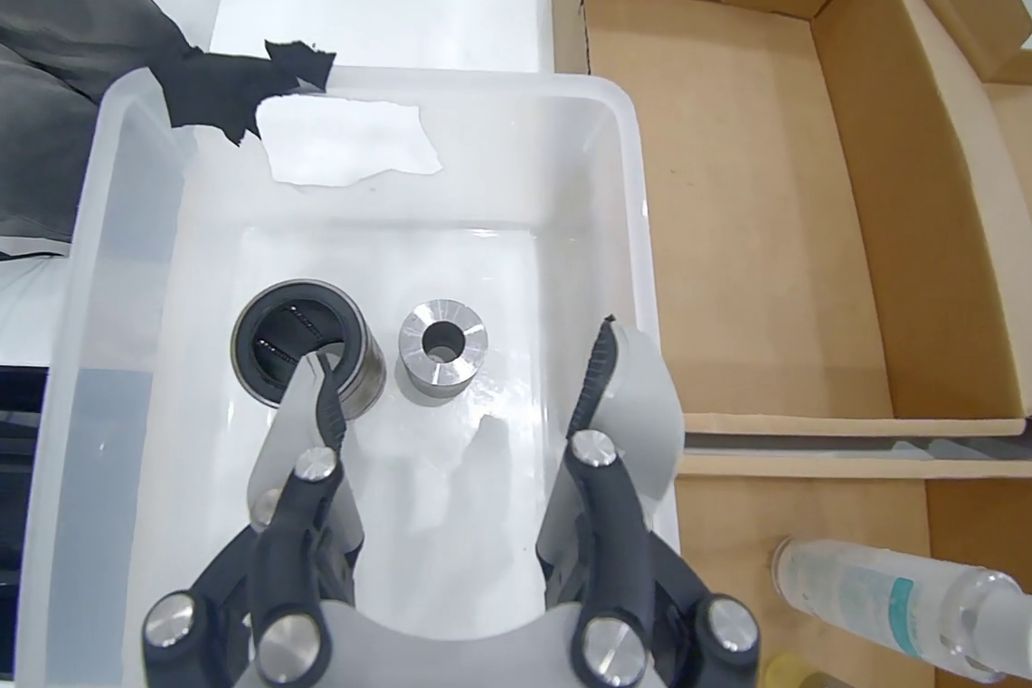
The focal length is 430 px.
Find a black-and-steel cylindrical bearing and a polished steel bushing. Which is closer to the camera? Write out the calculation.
Black-and-steel cylindrical bearing: pixel (253, 353), depth ~ 16.3 cm
Polished steel bushing: pixel (411, 338), depth ~ 18.4 cm
Comparison: 16.3 < 18.4
Closer to the camera: black-and-steel cylindrical bearing
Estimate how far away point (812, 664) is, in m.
0.20
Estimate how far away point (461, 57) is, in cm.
27.8
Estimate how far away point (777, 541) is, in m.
0.22
